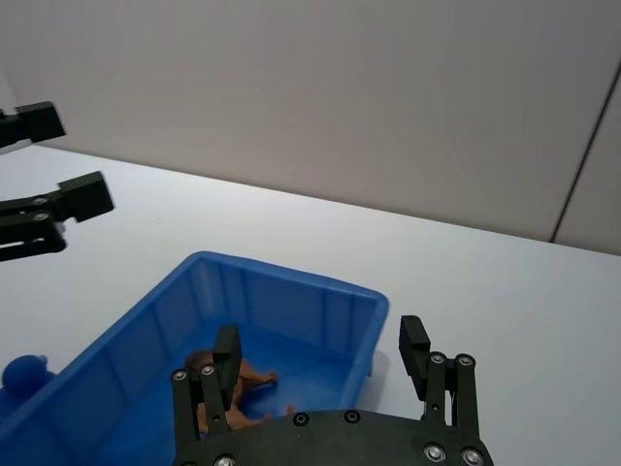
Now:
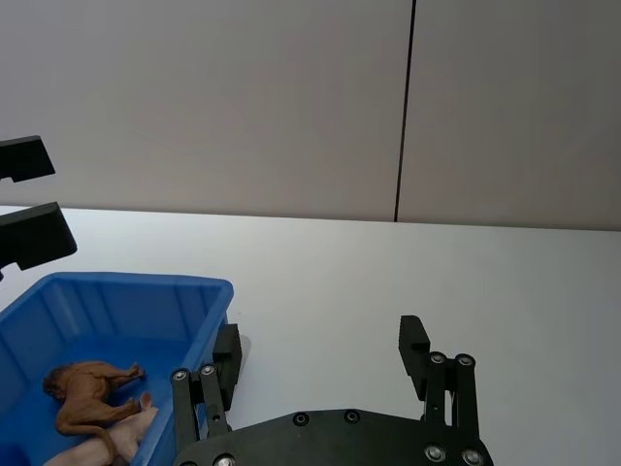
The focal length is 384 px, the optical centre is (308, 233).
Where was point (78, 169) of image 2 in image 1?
[215, 138]
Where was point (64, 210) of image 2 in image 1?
[196, 176]
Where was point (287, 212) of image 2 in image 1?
[423, 212]
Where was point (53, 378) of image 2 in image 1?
[194, 360]
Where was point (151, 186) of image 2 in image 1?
[283, 165]
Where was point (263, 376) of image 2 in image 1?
[405, 406]
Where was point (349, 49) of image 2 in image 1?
[550, 33]
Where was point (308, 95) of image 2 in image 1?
[480, 86]
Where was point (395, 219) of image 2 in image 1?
[552, 240]
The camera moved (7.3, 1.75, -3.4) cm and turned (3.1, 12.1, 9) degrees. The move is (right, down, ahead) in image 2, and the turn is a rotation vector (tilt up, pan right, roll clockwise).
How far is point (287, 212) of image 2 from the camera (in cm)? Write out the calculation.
Same point in image 1: (423, 212)
Lens distortion: small
With the camera's turn undone = (423, 212) rotated by (-3.1, -12.1, -9) degrees = (336, 222)
Shift in x = 336 − 287 = 49 px
Pixels from centre = 336 − 308 = 28 px
Depth = (focal length × move right − pixels from centre × move ahead) ÷ shift = (384 × 7.3 − 28 × (-3.4)) ÷ 49 = (2803.2 − (-95.2)) ÷ 49 = 2898.4 ÷ 49 = 59.2 cm
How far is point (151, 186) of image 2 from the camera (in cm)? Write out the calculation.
Same point in image 1: (283, 165)
Lens distortion: small
With the camera's turn undone = (283, 165) rotated by (-3.1, -12.1, -9) degrees = (191, 195)
Shift in x = 191 − 151 = 40 px
Pixels from centre = 191 − 308 = -117 px
Depth = (focal length × move right − pixels from centre × move ahead) ÷ shift = (384 × 7.3 − (-117) × (-3.4)) ÷ 40 = (2803.2 − 397.8) ÷ 40 = 2405.4 ÷ 40 = 60.1 cm
